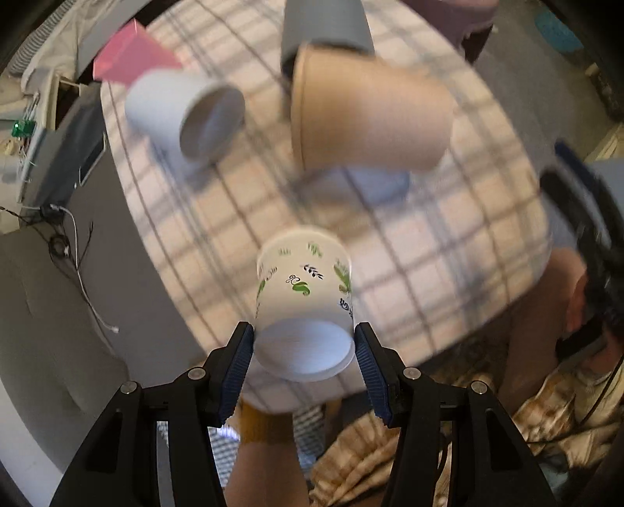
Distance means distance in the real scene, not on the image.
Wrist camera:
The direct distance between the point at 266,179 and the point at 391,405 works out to 0.177 m.
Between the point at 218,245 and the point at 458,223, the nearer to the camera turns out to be the point at 458,223.
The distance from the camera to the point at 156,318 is 0.481 m.
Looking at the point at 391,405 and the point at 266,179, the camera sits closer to the point at 391,405.
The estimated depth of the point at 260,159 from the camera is 0.183 m.
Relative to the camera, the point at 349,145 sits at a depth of 0.116 m.
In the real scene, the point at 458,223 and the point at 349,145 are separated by 0.117 m, point to point.
